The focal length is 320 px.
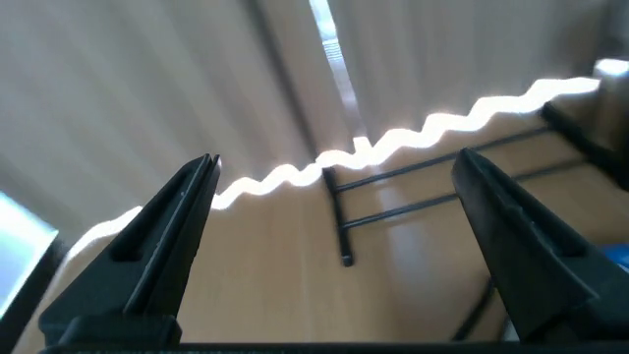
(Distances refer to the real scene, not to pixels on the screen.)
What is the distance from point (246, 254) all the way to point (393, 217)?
1.665ft

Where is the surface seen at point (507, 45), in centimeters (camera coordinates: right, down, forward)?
(61.0, -39.1, 100.3)

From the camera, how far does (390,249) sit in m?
0.94

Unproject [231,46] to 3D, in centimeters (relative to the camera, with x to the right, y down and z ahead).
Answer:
(-23.0, -36.9, 95.6)

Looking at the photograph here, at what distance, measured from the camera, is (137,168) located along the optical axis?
1.25 metres

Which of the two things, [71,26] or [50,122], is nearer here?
[71,26]

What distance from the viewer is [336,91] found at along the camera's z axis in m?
1.06

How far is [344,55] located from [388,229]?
53.8cm

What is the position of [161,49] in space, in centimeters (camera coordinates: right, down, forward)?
(-43.2, -35.9, 95.3)

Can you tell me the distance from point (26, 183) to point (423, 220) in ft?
4.73

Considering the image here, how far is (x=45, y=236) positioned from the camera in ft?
4.63

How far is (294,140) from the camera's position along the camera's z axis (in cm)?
120.6

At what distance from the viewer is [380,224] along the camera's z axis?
3.284ft

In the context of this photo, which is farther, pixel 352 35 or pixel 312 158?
pixel 312 158

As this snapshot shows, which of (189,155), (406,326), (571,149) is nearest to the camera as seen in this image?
(406,326)

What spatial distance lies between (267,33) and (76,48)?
0.54m

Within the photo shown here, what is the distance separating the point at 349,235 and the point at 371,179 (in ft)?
0.75

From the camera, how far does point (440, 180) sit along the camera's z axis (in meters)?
1.03

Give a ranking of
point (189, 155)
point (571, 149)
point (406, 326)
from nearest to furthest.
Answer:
point (406, 326)
point (571, 149)
point (189, 155)

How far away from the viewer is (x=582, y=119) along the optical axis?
978mm

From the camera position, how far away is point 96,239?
1458mm

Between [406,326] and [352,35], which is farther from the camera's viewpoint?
[352,35]

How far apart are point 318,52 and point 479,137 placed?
0.60 metres
